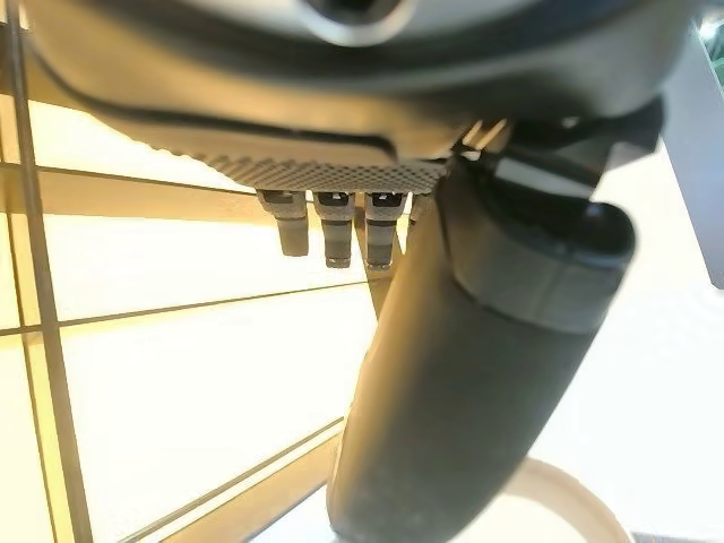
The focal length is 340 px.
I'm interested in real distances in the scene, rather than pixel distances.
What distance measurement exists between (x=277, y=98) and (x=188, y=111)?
0.050 ft

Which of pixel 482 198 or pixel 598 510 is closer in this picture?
pixel 482 198

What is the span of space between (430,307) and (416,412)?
2.4 centimetres

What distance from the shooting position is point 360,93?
0.047 meters

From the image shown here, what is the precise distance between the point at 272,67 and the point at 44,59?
35 mm

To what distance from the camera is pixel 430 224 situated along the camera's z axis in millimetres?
63

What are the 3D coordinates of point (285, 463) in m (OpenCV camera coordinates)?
(-0.123, 0.235, 0.459)

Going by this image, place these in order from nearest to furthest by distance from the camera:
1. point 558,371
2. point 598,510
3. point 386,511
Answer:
point 558,371 → point 386,511 → point 598,510

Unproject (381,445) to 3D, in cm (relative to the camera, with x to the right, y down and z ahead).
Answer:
(0.1, 3.6, 7.8)

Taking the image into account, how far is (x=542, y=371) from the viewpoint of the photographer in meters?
0.063

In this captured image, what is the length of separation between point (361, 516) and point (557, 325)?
2.74 inches

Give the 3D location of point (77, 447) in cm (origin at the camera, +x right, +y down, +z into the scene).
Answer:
(-27.6, 14.8, 31.5)

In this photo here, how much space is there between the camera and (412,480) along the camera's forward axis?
0.078m

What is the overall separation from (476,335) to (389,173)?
0.038m

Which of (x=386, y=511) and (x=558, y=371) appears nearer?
(x=558, y=371)

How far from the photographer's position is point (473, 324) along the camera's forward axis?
6.1 centimetres

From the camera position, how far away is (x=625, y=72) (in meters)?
0.046

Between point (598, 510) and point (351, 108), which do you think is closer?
point (351, 108)

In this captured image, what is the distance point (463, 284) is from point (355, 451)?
52 millimetres

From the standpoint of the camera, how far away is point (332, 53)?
0.142 ft

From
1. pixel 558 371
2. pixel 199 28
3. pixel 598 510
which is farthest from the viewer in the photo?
pixel 598 510

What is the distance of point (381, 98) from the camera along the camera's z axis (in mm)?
48

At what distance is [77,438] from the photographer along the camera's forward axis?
12.45 inches
